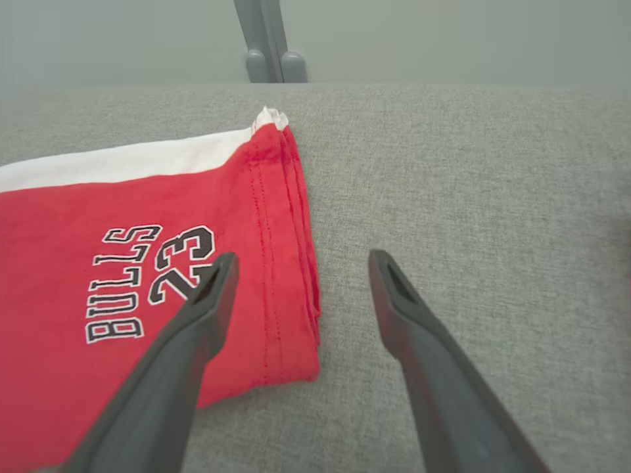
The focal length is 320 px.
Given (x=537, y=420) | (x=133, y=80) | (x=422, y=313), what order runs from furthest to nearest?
(x=133, y=80), (x=537, y=420), (x=422, y=313)

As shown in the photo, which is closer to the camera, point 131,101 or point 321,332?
point 321,332

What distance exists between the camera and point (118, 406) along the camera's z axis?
2.16 inches

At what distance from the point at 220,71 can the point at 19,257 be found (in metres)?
0.55

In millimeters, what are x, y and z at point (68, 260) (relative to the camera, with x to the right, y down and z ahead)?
(-122, 12, 150)

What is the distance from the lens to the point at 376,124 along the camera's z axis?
0.21 meters

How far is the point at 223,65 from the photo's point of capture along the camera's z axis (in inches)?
23.06

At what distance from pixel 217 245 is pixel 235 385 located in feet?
0.20

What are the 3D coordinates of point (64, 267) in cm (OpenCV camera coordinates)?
(-12.2, 1.5, 14.8)

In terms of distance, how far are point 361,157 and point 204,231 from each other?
0.10 metres

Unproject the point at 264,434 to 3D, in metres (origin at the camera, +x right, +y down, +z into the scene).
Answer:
(-0.019, 0.075, 0.120)

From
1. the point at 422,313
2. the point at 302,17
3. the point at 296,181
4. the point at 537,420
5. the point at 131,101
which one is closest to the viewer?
the point at 422,313

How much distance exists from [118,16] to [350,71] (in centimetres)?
42.3

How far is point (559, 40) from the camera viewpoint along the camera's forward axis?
17.26 inches

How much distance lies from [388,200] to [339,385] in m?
0.10

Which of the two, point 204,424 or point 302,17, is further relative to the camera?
point 302,17

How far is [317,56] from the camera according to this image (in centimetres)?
52.6

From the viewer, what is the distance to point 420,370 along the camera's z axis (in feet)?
0.24

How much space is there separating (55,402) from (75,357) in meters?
0.02

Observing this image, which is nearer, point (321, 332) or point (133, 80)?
point (321, 332)

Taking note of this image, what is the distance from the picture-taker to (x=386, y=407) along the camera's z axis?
12.3cm

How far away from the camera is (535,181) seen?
0.17 meters

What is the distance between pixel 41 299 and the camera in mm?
139
